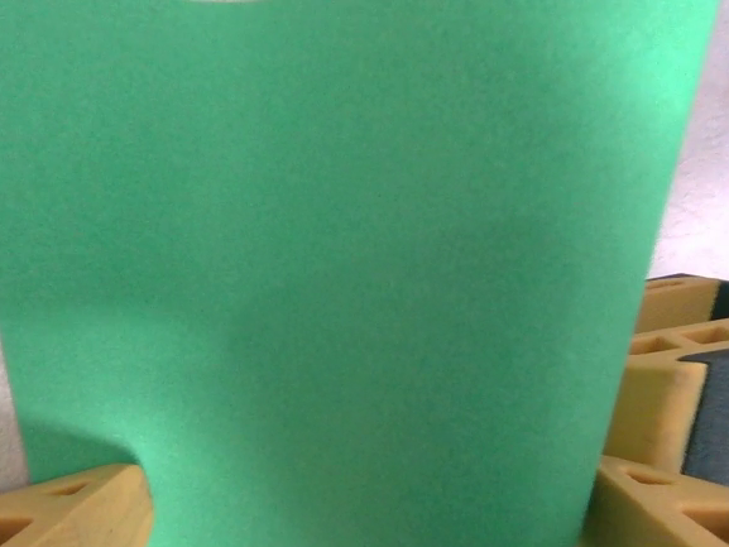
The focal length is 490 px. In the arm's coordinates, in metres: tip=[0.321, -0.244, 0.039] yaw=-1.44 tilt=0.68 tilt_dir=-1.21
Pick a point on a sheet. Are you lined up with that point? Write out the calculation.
Sheet: at (326, 277)
Going straight down, the gripper lands at: (350, 479)
Error right in the picture ≈ -0.006 m
Error up in the picture ≈ 0.041 m
Picture right, in the arm's axes = (cos(yaw), sin(yaw)) = (cos(-1.44), sin(-1.44)) = (0.130, -0.991)
Picture up, in the arm's axes = (-sin(yaw), cos(yaw)) = (0.991, 0.130)
Move = error right × picture right + error up × picture up = -0.006 × (0.130, -0.991) + 0.041 × (0.991, 0.130) = (0.040, 0.011) m
Target = tip + move = (0.321, -0.244) + (0.040, 0.011) = (0.361, -0.233) m
Distance to move = √(0.040² + 0.011²) = 0.041 m
Lined up (within 0.02 m)? 0.041 ≥ 0.02, so no
